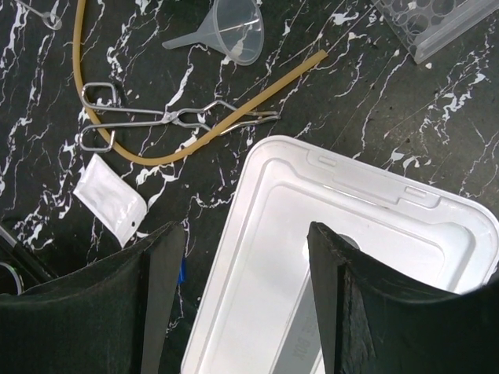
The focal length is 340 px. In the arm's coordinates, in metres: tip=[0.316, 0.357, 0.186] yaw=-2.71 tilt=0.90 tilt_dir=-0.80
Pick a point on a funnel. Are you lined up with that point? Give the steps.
Funnel: pixel (238, 32)
Where the gripper would land if lowered vertically: (318, 202)
Offset right in the picture: about -0.076 m
Offset up in the picture: about 0.157 m
Picture right, in the arm's axes = (cos(yaw), sin(yaw)) = (cos(-2.71), sin(-2.71)) = (-0.908, -0.418)
Picture up, in the arm's axes = (-sin(yaw), cos(yaw)) = (0.418, -0.908)
Move = offset right * picture right + offset up * picture up = -0.076 * (-0.908, -0.418) + 0.157 * (0.418, -0.908) = (0.135, -0.111) m
Target = tip + move = (0.316, 0.357) + (0.135, -0.111) = (0.451, 0.246) m
Distance to move = sqrt(0.135^2 + (-0.111)^2) = 0.175 m
Lined up (within 0.02 m)? 0.175 >= 0.02, so no
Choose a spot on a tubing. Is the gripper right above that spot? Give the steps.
Tubing: pixel (161, 162)
Where the gripper would land if lowered vertically: (318, 202)
Offset right in the picture: about -0.167 m
Offset up in the picture: about 0.037 m
Picture right, in the arm's axes = (cos(yaw), sin(yaw)) = (cos(-2.71), sin(-2.71)) = (-0.908, -0.418)
Picture up, in the arm's axes = (-sin(yaw), cos(yaw)) = (0.418, -0.908)
Move = offset right * picture right + offset up * picture up = -0.167 * (-0.908, -0.418) + 0.037 * (0.418, -0.908) = (0.167, 0.036) m
Target = tip + move = (0.316, 0.357) + (0.167, 0.036) = (0.483, 0.393) m
Distance to move = sqrt(0.167^2 + 0.036^2) = 0.171 m
Lined up (within 0.02 m)? 0.171 >= 0.02, so no
